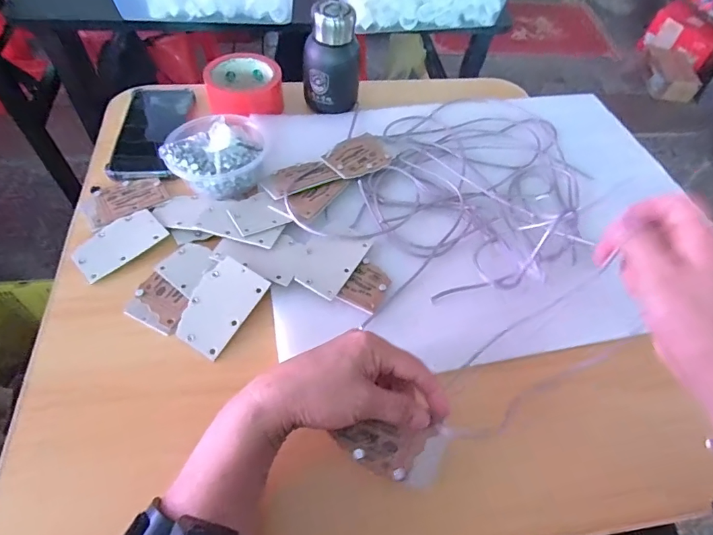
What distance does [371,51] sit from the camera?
107.1cm

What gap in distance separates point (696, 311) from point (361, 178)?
331 mm

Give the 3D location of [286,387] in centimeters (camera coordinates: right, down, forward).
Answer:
(-4.4, 7.6, 27.3)

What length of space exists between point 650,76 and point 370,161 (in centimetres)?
224.2

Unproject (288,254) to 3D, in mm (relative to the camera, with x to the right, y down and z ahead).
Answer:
(-67, -13, 420)

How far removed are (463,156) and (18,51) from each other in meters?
0.87

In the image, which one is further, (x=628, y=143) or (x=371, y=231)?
(x=628, y=143)

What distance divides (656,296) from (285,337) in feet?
0.91

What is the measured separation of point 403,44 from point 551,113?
555mm

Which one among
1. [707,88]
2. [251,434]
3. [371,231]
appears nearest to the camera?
[251,434]

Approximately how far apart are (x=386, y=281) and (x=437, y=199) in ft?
0.41

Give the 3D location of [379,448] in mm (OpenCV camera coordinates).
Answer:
(17, 130, 309)

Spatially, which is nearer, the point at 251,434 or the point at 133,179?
the point at 251,434

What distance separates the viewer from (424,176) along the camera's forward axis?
0.50 metres

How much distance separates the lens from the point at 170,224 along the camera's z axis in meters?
0.44

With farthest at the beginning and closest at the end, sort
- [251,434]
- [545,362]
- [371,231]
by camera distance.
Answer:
[371,231], [545,362], [251,434]

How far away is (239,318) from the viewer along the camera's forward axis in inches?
15.21

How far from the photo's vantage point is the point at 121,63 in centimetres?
103.9

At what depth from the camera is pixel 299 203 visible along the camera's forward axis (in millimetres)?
453

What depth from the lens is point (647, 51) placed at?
202.1cm

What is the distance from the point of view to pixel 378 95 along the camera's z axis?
0.59 meters

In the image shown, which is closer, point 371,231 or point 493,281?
point 493,281

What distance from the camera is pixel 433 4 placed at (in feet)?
2.16
